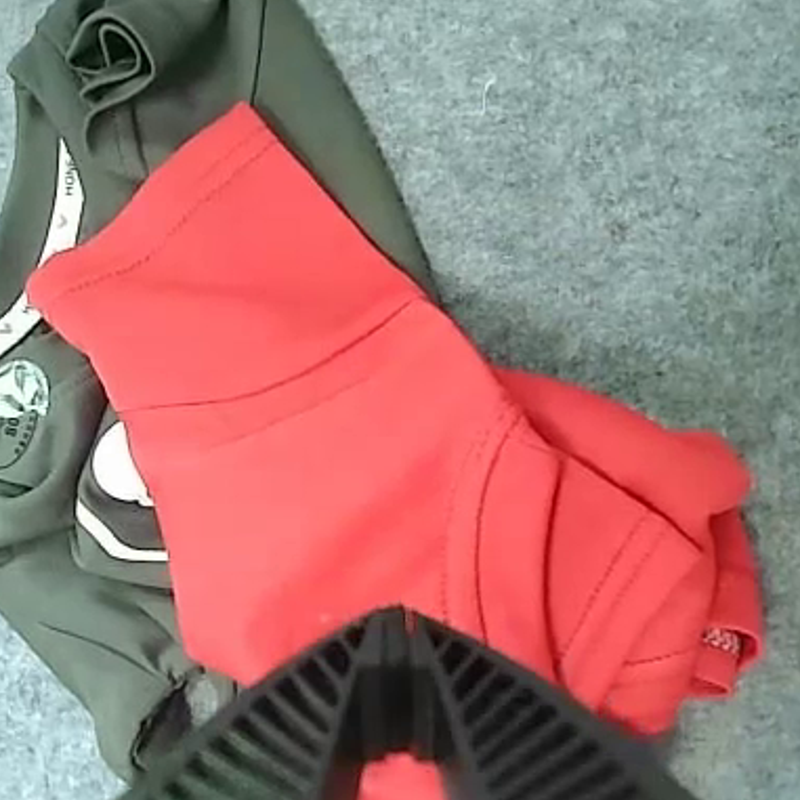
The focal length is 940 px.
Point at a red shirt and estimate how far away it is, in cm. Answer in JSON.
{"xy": [334, 454], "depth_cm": 25.2}
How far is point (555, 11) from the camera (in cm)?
30.2
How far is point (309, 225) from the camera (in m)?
0.30
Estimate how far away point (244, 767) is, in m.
0.10
